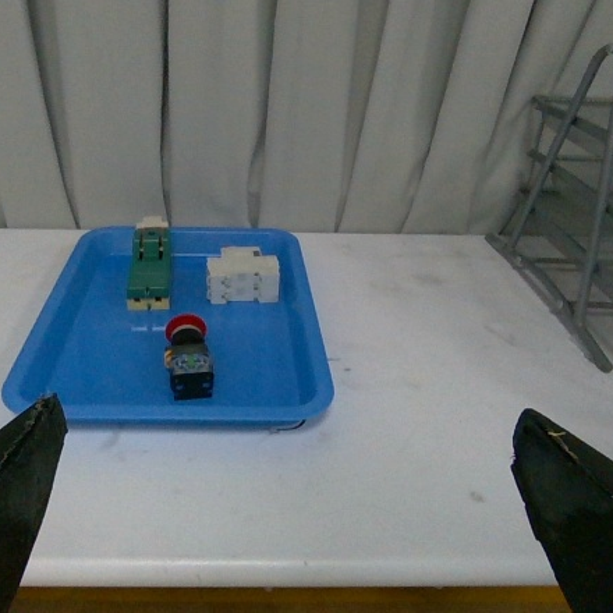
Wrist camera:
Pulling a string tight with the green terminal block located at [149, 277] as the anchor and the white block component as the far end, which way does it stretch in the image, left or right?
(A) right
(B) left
(A)
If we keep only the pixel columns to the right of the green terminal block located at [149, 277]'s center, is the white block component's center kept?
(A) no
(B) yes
(B)
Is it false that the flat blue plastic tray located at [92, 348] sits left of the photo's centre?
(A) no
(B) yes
(A)
